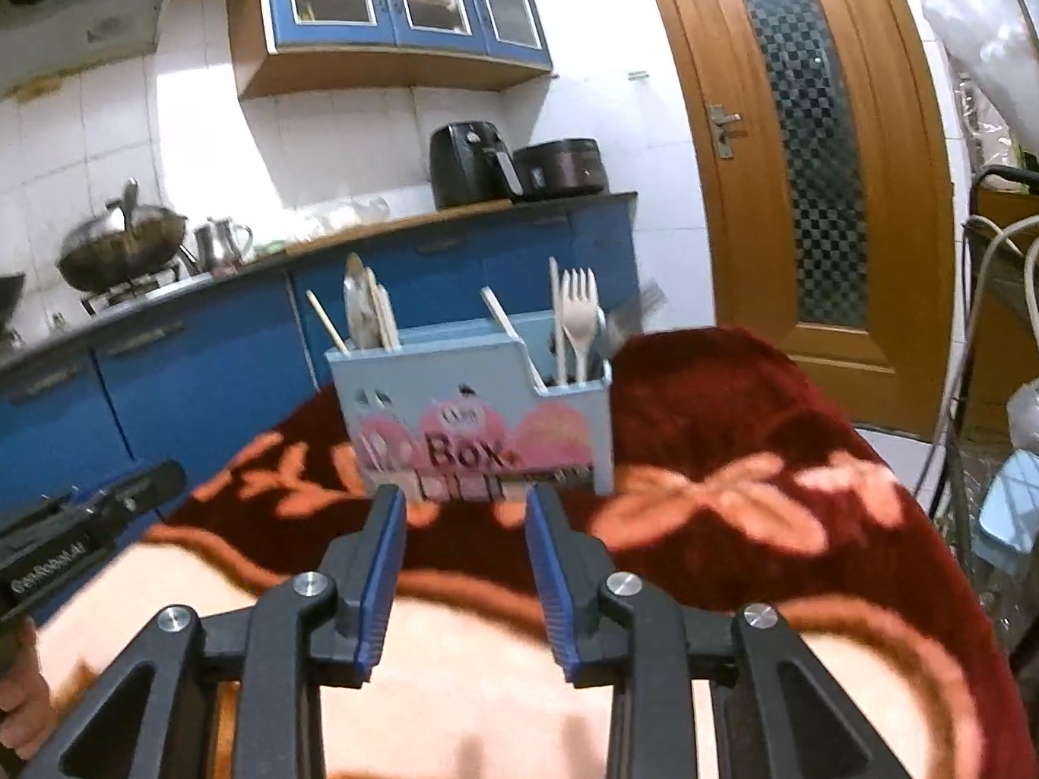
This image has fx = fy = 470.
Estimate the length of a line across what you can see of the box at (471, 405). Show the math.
True size: about 13.0 cm
Edge pixels: (466, 321), (478, 500)
Size in the image = sqrt((478 - 466)^2 + (500 - 321)^2) = 179 px
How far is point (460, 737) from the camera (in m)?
0.145
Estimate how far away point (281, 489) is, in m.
0.370
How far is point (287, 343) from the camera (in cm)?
81.0
